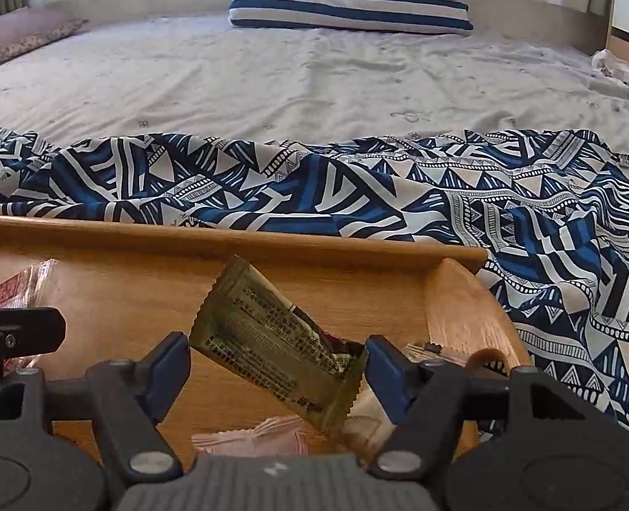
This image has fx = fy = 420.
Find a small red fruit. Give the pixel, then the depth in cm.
Not found
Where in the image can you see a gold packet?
(277, 343)
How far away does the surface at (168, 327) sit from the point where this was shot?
20.9 centimeters
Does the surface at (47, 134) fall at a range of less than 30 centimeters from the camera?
No
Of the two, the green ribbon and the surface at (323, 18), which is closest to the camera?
Green ribbon not found
